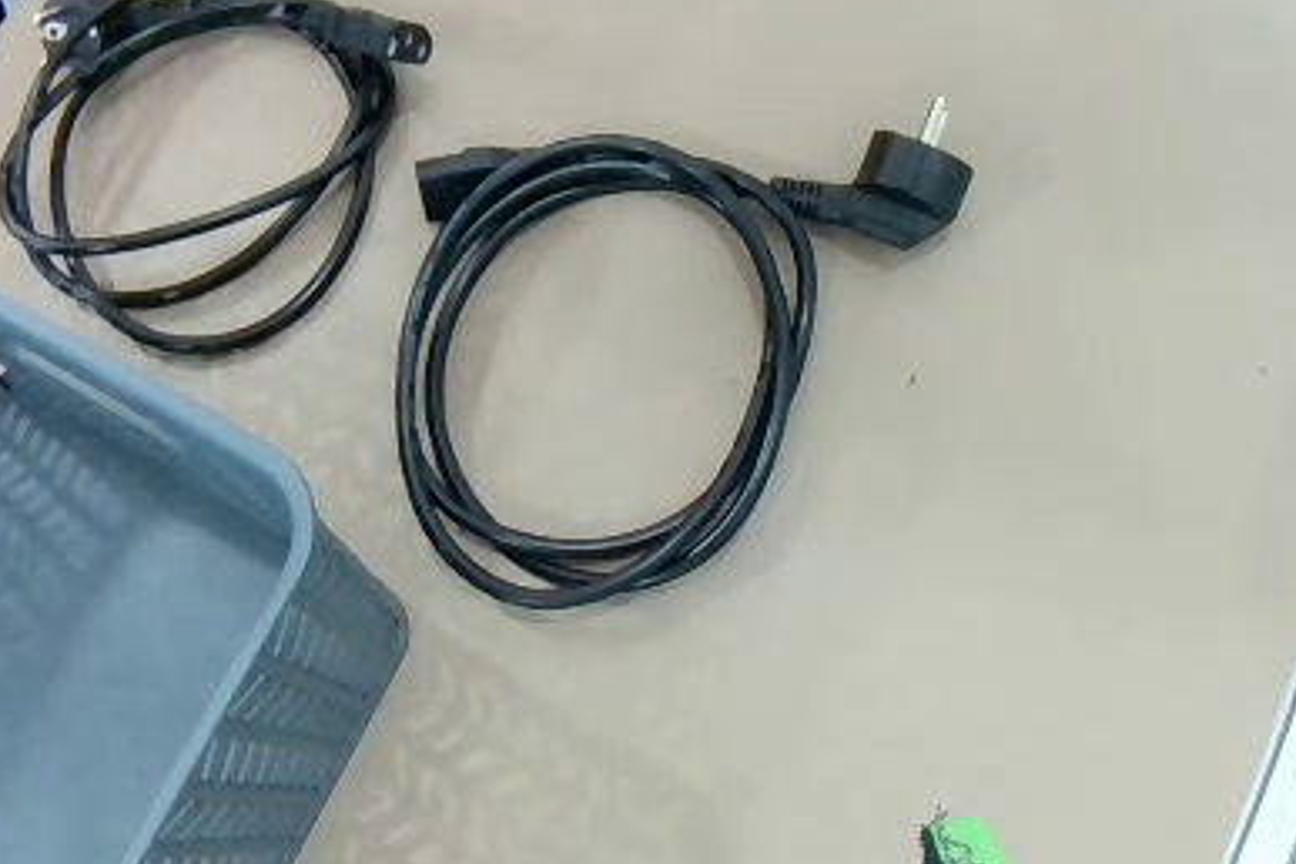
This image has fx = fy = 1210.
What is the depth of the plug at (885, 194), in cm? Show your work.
Physical size: about 3.7 cm
Endpoints: (864, 151), (912, 247)
Apparent size = sqrt((912 - 864)^2 + (247 - 151)^2) = 107 px
Distance = focal length * physical size / apparent size = 1210 * 3.7 / 107 = 41.8 cm
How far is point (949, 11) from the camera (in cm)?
43.1
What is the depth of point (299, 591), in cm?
27.9
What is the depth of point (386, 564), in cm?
40.5
